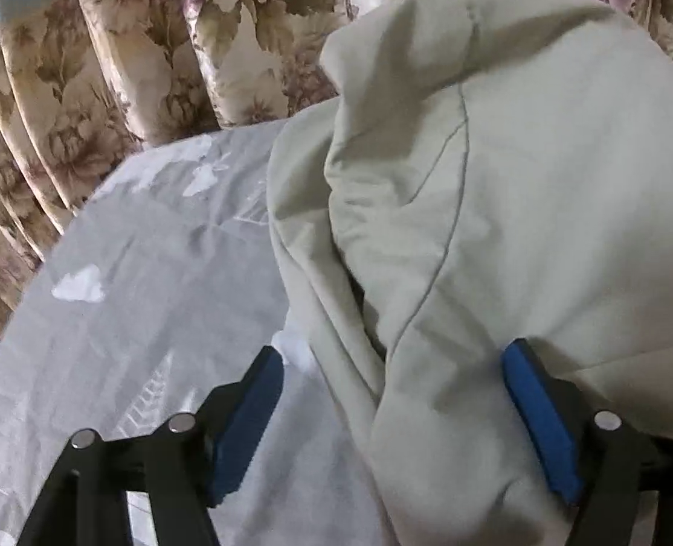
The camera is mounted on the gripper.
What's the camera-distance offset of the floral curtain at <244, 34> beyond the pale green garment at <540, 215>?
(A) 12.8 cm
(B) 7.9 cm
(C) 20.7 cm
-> C
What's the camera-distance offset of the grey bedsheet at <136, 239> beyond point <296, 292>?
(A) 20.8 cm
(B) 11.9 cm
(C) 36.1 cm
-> B
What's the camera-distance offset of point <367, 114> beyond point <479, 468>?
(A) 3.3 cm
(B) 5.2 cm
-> B
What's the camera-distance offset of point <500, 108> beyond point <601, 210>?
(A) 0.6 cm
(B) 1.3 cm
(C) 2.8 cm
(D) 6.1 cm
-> C
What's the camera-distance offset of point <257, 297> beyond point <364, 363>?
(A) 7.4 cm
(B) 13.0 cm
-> A
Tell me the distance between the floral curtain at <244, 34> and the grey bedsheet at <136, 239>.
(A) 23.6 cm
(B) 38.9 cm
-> A
